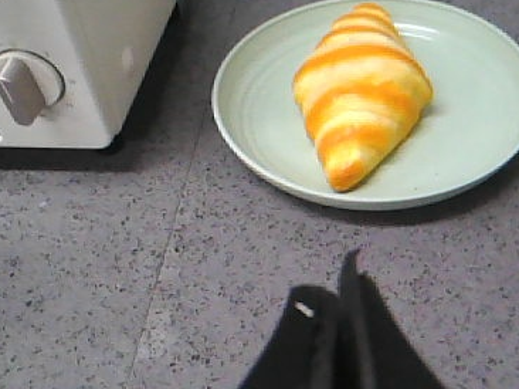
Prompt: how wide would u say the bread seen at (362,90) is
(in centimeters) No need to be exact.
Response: Probably around 7 cm.

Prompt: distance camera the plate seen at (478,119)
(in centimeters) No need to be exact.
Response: Around 43 cm.

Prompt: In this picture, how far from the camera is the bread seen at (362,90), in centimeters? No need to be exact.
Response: Roughly 39 cm from the viewpoint.

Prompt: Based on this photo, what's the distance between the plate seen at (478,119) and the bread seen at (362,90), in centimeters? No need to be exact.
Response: 8 cm

